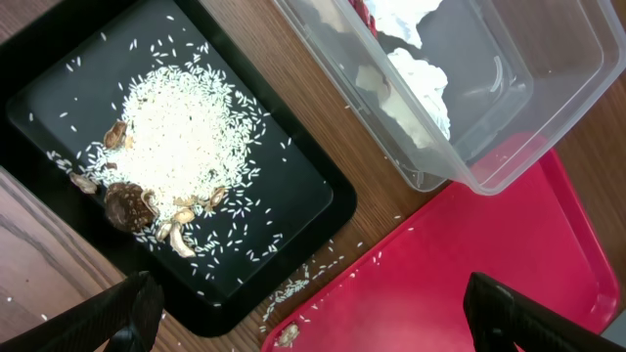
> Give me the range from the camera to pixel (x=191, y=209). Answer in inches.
11.5 in
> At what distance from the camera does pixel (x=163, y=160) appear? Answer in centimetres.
28.3 cm
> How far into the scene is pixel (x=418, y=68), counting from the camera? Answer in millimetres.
309 mm
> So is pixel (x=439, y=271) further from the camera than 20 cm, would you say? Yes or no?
Yes
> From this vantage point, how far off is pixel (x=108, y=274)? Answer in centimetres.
28.4 cm
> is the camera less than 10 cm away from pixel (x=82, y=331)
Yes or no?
Yes
